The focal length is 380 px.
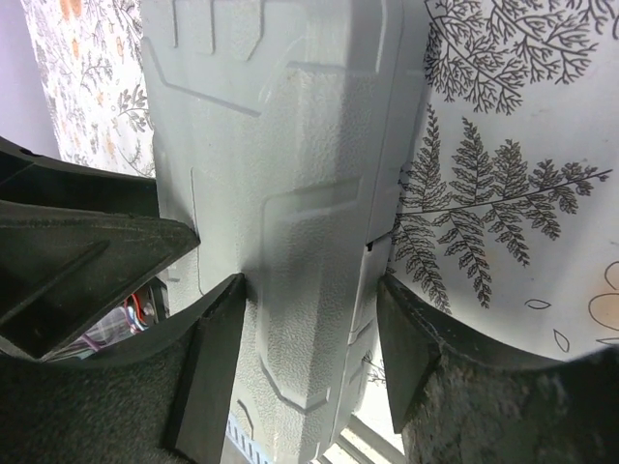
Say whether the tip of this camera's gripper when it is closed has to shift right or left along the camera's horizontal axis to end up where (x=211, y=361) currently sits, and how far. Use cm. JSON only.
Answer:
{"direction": "left", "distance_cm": 2.6}

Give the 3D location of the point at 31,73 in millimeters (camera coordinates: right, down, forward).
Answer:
(-412, -238, 548)

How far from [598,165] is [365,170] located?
5.8cm

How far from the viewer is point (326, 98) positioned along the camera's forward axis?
93 mm

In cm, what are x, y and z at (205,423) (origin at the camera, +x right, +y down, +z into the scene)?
(-2.7, 4.7, 9.4)

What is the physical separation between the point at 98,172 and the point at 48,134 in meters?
0.516

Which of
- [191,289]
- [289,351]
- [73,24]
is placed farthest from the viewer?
[73,24]

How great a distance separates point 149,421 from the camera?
0.063 meters

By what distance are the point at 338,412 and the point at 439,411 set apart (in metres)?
0.088

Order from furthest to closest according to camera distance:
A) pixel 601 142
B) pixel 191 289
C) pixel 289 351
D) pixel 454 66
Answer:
pixel 191 289 > pixel 289 351 > pixel 454 66 > pixel 601 142

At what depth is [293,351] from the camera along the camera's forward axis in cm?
13.3

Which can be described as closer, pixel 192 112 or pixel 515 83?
pixel 515 83

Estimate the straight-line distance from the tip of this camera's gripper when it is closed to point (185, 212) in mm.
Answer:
66

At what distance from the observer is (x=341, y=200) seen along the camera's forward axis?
0.349ft

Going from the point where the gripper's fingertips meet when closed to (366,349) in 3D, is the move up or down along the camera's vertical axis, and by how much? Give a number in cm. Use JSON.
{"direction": "down", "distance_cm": 2.8}

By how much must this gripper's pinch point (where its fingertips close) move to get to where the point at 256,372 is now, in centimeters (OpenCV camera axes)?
(-2.2, 3.7, 0.5)

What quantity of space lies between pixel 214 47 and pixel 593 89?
0.339 ft

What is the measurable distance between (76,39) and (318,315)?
40.5cm

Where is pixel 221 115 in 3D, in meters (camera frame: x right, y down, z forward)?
(-0.030, -0.039, 0.123)

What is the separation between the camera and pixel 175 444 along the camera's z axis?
0.074 metres

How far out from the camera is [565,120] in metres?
0.096

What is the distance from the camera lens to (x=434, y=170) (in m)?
0.127

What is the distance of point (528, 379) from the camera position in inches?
1.75

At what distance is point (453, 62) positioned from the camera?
0.113 m

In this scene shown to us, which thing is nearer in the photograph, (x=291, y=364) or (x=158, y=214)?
(x=291, y=364)

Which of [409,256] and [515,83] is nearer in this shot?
[515,83]

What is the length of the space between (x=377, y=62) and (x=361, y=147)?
0.070ft
